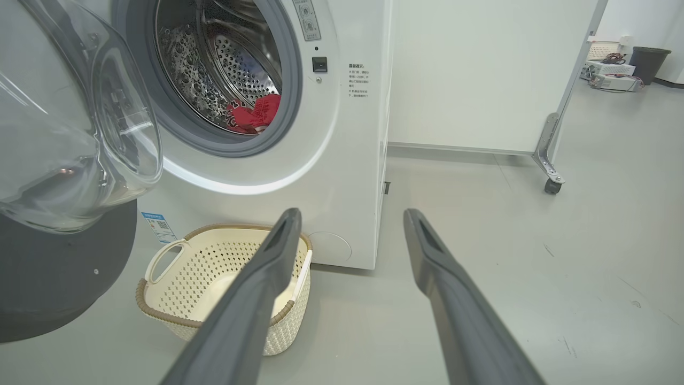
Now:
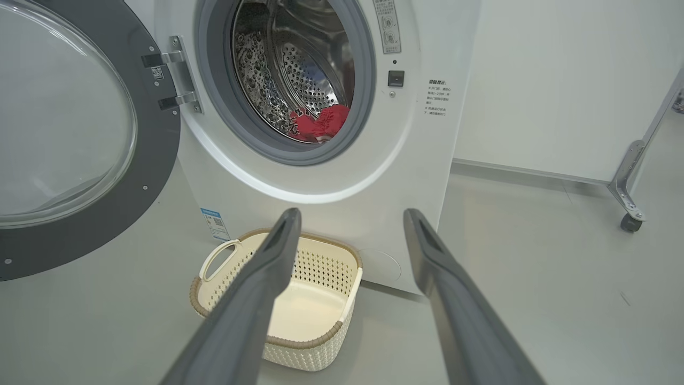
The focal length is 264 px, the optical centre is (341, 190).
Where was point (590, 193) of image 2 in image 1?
[518, 164]
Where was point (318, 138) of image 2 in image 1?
[257, 128]
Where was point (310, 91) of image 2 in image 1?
[249, 83]
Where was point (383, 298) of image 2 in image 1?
[338, 278]
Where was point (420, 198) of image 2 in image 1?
[357, 180]
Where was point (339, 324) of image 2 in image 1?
[290, 303]
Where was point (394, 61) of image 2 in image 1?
[316, 47]
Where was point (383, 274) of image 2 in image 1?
[335, 254]
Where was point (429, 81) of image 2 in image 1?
[349, 65]
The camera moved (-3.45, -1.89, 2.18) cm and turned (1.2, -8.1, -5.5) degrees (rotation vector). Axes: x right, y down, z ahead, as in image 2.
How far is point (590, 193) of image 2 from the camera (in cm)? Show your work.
In image 1: (518, 164)
Lens distortion: too large to triangulate
Depth by eye ~ 89.4 cm
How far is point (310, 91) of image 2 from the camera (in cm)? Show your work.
In image 1: (249, 83)
Lens distortion: small
Without the rotation = (249, 83) rotated by (-1.2, 8.1, 5.5) degrees = (299, 87)
Disparity in x = 299 - 310 = -11 px
Pixels from centre = 299 - 341 = -42 px
Depth = (focal length * move right - pixels from centre * move ahead) / disparity = (264 * (-3.45) - (-42) * 2.18) / (-11) = (-910.8 - (-91.56)) / (-11) = -819.24 / (-11) = 74.5 cm
